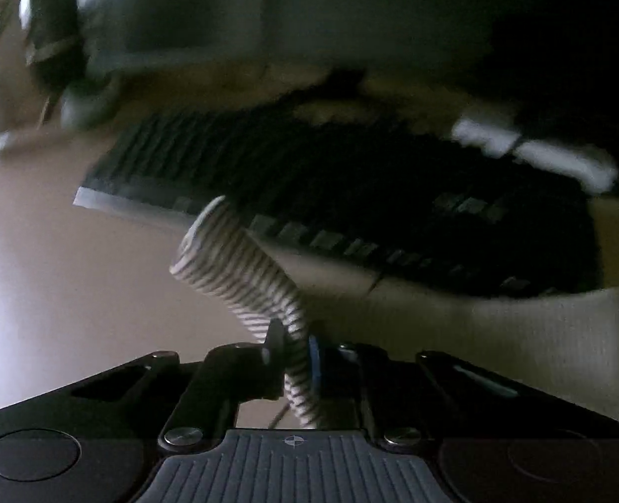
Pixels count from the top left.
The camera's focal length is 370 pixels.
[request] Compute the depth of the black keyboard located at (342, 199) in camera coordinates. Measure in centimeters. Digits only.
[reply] 23.2
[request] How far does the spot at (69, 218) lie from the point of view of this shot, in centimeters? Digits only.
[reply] 28.8
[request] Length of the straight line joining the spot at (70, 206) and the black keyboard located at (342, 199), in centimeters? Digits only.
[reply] 25.8
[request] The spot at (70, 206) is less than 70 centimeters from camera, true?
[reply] Yep.
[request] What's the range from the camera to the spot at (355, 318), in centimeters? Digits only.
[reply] 20.2
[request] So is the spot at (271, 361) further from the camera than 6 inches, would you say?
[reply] Nope.
